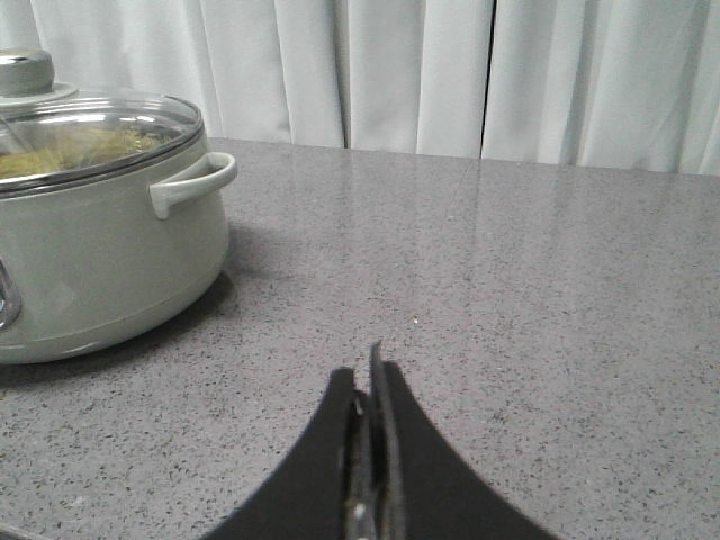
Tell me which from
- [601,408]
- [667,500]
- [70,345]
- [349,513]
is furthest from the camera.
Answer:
[70,345]

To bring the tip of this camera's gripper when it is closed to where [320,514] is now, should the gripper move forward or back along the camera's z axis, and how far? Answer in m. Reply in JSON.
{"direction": "back", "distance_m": 0.050}

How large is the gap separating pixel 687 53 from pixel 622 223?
22.5 centimetres

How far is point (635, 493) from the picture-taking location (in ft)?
0.967

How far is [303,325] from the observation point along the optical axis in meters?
0.430

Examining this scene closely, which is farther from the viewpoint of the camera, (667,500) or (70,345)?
(70,345)

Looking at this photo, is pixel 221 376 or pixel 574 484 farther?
pixel 221 376

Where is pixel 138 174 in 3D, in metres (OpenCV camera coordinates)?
(-0.138, -0.052, 0.354)

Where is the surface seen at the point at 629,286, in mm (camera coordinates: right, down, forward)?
(230, 25, 471)

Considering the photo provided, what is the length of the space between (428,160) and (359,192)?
145 millimetres

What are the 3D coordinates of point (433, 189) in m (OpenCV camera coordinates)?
(0.093, -0.081, 0.668)

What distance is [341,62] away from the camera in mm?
777

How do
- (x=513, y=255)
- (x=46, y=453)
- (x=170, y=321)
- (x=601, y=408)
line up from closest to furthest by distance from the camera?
(x=46, y=453), (x=601, y=408), (x=170, y=321), (x=513, y=255)

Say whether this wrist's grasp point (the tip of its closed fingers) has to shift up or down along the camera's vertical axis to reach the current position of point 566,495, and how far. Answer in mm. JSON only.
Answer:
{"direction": "down", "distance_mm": 94}

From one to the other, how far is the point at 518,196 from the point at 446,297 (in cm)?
24.1

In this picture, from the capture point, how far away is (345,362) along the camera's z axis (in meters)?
0.390

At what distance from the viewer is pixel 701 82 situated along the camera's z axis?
0.649 metres

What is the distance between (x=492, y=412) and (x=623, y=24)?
0.510 meters

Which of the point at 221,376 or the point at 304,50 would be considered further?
the point at 304,50

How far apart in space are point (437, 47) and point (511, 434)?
0.533 metres

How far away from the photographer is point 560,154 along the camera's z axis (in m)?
0.731

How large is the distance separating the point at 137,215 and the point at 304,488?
325mm

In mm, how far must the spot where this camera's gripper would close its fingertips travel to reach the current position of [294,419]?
243

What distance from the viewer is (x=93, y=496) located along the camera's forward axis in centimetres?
30.0

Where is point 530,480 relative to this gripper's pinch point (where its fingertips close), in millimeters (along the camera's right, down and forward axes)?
(91, 89, 186)

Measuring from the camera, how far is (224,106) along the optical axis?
2.786 ft

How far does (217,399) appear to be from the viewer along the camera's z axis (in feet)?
1.186
